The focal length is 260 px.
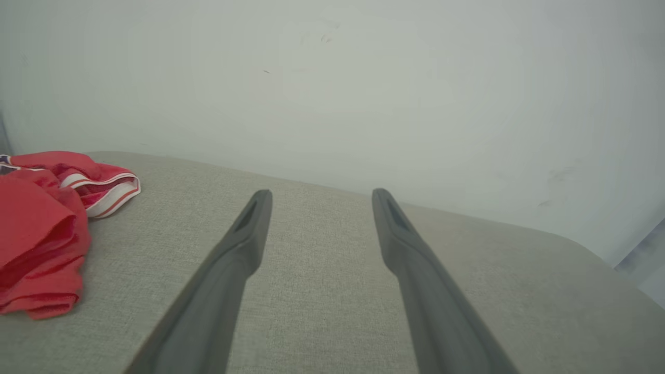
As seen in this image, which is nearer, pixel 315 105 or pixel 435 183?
pixel 315 105

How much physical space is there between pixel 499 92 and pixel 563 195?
0.414m

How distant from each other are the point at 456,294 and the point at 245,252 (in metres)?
0.059

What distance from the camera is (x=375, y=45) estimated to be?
0.524 metres

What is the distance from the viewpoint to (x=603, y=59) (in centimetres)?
55.5

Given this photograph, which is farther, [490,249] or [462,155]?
[462,155]

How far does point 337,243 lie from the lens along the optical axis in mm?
336

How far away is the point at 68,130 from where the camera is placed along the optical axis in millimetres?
565

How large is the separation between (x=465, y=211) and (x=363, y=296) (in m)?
0.578

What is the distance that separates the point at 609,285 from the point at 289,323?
590 millimetres

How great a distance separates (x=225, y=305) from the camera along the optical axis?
0.209 ft

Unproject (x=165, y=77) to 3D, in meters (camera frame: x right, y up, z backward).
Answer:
(-0.345, 0.211, -0.528)

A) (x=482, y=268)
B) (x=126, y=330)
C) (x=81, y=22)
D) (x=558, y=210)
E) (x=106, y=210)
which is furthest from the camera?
(x=558, y=210)

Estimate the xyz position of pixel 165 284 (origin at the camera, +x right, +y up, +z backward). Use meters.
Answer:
(-0.152, -0.099, -0.232)

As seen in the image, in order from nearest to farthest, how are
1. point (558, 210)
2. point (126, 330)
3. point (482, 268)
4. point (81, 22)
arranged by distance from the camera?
point (126, 330), point (482, 268), point (81, 22), point (558, 210)

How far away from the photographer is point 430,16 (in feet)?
1.657

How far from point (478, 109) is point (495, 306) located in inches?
18.01

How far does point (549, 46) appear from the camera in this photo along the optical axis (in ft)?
1.774

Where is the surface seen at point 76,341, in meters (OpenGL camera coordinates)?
(-0.189, -0.122, -0.177)

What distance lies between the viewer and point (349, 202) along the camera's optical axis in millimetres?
451

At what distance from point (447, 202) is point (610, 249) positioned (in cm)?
71.0

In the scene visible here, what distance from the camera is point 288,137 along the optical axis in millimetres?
599

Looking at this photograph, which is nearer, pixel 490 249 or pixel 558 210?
pixel 490 249
